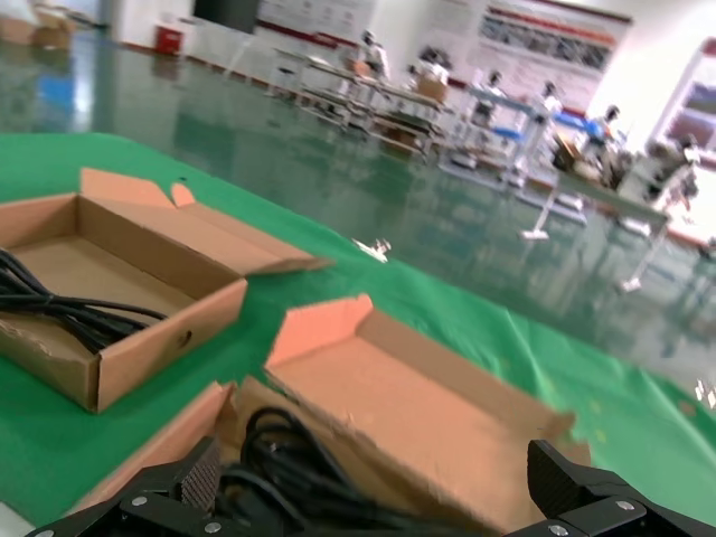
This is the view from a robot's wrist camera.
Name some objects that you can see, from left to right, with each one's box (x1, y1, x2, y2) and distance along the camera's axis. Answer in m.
1. black cable bundle: [0, 249, 166, 354], 0.372 m
2. open cardboard box: [0, 169, 326, 411], 0.493 m
3. open cardboard box: [79, 296, 590, 535], 0.393 m
4. red fire extinguisher box: [154, 26, 183, 55], 5.374 m
5. black cable bundle: [217, 407, 446, 533], 0.290 m
6. open cardboard box: [416, 77, 449, 103], 4.226 m
7. black cable bundle: [418, 46, 453, 70], 4.392 m
8. wall poster: [421, 0, 631, 113], 4.010 m

